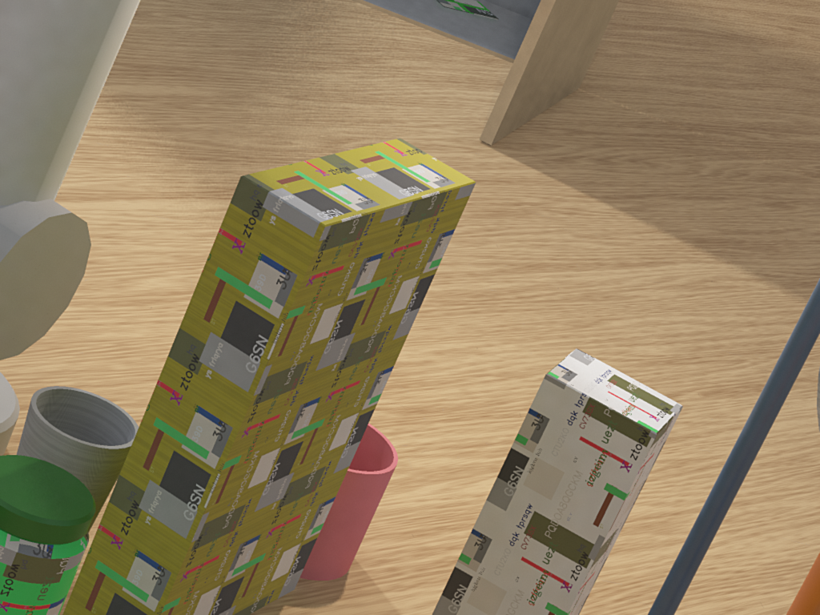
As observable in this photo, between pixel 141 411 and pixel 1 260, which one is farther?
pixel 141 411

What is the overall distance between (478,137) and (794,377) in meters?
1.136

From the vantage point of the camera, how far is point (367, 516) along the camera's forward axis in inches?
61.63

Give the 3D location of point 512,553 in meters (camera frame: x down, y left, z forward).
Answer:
(0.155, -0.065, 1.525)

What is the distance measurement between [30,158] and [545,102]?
52.96 inches

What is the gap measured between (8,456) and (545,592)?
418 mm

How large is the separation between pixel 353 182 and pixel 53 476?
0.798ft

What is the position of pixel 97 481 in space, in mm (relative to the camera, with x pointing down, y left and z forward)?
(100, 180, 1398)

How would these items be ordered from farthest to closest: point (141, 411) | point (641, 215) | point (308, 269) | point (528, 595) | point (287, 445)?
point (641, 215), point (141, 411), point (528, 595), point (287, 445), point (308, 269)

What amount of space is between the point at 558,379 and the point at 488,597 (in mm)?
154

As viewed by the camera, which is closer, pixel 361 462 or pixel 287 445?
pixel 287 445

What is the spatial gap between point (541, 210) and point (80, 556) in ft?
4.123

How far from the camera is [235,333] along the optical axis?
1.308m

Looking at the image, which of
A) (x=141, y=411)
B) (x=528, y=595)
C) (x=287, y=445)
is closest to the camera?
(x=287, y=445)

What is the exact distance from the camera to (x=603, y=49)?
3.113 meters

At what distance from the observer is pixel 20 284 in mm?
1457

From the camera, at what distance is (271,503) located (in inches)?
56.02

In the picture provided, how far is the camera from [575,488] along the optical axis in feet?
4.920

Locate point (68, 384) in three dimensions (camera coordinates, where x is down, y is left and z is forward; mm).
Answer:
(53, 236, 1674)

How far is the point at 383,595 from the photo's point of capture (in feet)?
5.197

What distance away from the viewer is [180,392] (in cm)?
133.0

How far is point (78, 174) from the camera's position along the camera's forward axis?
2023mm
